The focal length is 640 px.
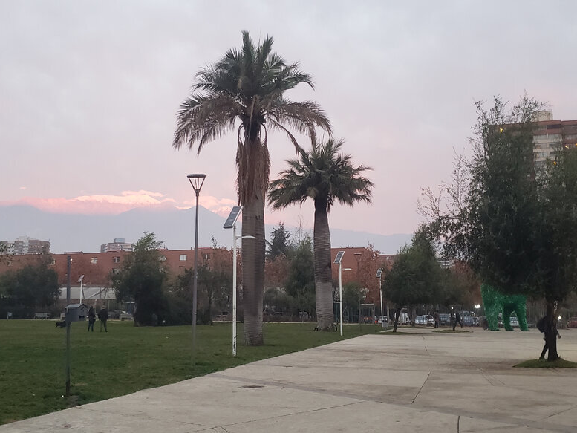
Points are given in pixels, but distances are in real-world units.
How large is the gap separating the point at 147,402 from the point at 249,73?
56.7 feet

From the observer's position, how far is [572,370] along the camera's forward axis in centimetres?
1861

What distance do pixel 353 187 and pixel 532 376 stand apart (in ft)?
89.4

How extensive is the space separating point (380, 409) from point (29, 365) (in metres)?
9.96

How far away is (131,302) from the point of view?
59.0 metres

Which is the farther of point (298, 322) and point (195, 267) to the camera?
point (298, 322)

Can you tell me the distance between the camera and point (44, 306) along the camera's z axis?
253 feet

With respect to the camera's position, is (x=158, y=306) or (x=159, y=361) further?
(x=158, y=306)

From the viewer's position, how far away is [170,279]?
220 feet

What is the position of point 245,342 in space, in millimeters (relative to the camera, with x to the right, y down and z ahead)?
(-1803, 5223, 26443)

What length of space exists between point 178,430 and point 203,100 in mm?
18618

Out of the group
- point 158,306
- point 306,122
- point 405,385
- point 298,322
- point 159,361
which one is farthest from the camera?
point 298,322

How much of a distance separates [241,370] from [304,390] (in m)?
4.43

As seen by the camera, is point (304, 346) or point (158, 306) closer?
point (304, 346)

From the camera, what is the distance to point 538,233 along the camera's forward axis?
19326mm

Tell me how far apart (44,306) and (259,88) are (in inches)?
2403

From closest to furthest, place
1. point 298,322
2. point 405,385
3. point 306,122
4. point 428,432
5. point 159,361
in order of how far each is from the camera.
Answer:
point 428,432 → point 405,385 → point 159,361 → point 306,122 → point 298,322

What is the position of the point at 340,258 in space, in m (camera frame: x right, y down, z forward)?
(3.36, 2.75, 41.66)

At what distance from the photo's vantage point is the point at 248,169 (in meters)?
25.6

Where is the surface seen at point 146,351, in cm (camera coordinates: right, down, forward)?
(-492, 469, 2186)

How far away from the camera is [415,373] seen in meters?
17.2

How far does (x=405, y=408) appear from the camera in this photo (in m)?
10.9

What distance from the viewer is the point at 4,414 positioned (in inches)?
383
